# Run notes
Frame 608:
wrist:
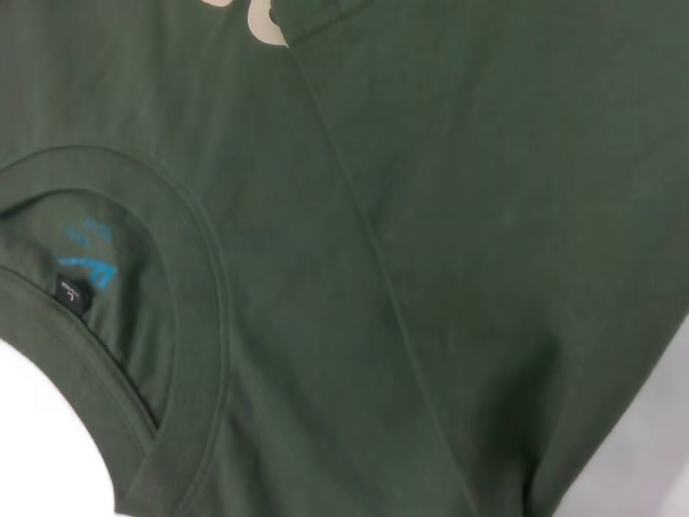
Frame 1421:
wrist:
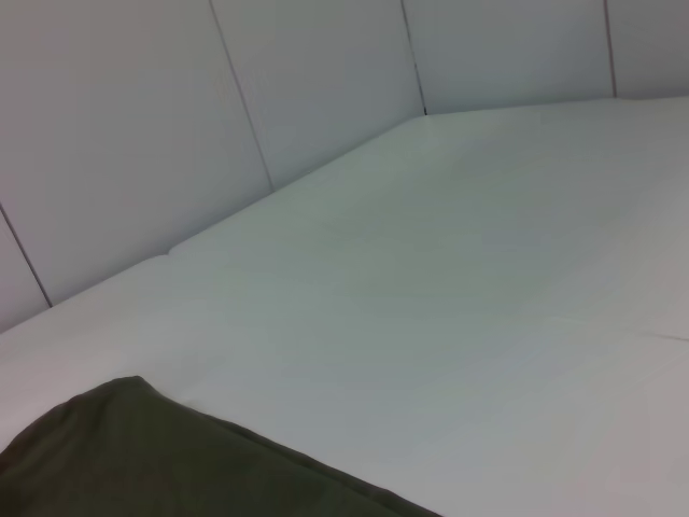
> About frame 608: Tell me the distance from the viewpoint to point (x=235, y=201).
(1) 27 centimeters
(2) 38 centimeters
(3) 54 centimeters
1
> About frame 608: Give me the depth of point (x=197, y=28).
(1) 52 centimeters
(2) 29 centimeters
2
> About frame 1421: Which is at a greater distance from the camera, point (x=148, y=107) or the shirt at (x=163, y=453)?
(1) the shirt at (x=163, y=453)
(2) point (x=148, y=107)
2
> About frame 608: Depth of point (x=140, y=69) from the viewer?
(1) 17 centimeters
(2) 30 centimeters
2
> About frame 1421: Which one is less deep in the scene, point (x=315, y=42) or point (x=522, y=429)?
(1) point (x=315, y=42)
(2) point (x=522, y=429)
2
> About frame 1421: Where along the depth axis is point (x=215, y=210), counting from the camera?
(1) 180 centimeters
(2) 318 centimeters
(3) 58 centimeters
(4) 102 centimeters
4
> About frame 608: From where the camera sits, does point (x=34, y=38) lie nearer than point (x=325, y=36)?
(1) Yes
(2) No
2
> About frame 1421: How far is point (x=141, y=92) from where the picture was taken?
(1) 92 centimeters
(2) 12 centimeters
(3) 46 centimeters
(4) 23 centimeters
1
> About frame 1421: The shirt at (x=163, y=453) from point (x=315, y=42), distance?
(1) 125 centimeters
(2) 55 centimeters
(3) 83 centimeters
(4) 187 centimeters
3
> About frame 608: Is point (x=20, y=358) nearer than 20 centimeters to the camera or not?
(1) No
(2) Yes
1
